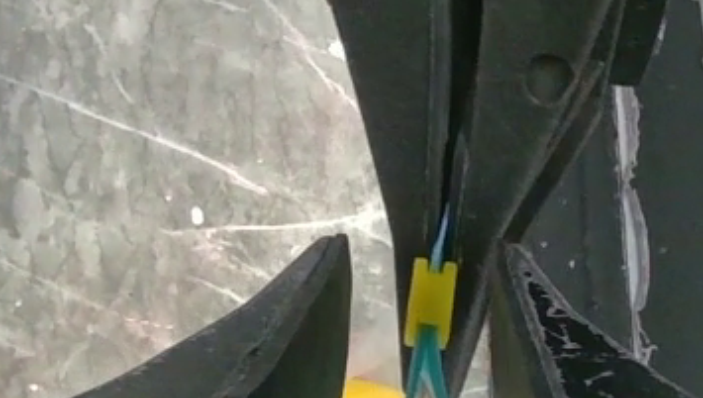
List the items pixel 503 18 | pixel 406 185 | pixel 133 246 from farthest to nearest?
pixel 133 246 → pixel 406 185 → pixel 503 18

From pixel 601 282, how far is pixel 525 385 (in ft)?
1.077

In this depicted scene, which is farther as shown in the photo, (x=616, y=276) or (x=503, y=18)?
(x=616, y=276)

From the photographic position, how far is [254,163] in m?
0.408

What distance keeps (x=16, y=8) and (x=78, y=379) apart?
0.178 meters

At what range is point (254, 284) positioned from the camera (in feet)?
1.287

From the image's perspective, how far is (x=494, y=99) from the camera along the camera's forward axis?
0.141m

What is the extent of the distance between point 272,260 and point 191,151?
6.4 centimetres

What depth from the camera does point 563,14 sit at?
0.126 metres

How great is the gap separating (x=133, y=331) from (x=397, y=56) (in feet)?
0.898

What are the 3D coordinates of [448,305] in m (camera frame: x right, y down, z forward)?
(0.019, 0.020, 0.165)

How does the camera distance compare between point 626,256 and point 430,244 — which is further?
point 626,256

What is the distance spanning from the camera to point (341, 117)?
0.416m

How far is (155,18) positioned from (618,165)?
23.8cm

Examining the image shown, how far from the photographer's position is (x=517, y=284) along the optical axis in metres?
0.117

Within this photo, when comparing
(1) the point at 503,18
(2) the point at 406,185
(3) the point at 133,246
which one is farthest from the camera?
(3) the point at 133,246

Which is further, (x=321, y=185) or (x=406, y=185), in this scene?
(x=321, y=185)

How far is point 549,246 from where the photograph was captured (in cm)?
40.1

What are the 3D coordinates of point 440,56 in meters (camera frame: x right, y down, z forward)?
(0.015, -0.024, 0.142)

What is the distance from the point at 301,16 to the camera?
430 mm

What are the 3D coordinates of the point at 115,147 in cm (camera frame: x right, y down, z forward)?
(-10.6, -2.4, 40.7)

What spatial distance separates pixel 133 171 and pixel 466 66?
283mm

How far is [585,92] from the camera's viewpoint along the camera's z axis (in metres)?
0.168
